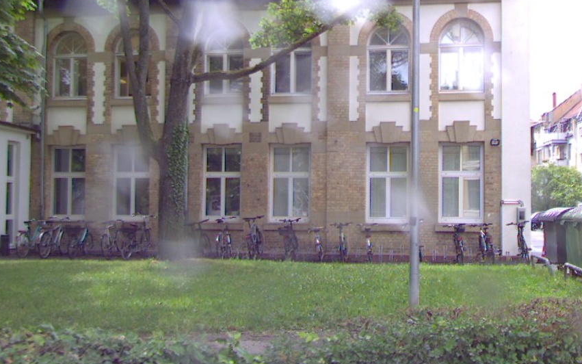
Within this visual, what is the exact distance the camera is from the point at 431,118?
63.2 feet

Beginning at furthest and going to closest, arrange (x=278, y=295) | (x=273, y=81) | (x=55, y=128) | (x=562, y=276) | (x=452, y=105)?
(x=273, y=81) > (x=55, y=128) > (x=452, y=105) > (x=562, y=276) > (x=278, y=295)

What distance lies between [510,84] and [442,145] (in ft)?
8.38

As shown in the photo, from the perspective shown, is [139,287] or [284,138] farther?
[284,138]

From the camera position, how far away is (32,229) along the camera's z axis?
20011mm

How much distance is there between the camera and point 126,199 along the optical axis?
21.1 metres

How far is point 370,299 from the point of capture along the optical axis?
28.6ft

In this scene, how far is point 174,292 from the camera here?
9.17 m

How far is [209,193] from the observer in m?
24.5

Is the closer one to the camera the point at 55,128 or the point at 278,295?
the point at 278,295

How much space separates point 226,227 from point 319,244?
2925 millimetres

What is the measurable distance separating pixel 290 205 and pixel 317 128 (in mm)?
2385

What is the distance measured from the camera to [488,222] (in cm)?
1702

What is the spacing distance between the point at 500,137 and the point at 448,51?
9.94 ft

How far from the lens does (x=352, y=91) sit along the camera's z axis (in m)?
19.7

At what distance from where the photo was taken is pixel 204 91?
20.8m

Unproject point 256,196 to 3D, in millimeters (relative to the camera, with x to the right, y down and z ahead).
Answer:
(-990, 394, 20144)

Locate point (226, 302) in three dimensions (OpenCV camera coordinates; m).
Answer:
(-0.80, 1.45, 8.49)

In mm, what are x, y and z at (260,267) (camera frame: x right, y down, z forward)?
(-567, 1527, 12629)

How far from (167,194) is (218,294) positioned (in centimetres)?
593

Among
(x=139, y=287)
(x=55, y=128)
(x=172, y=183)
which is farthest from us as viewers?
(x=55, y=128)

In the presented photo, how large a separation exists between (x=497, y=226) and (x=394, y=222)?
9.50 ft

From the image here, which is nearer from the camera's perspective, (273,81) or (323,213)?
(323,213)
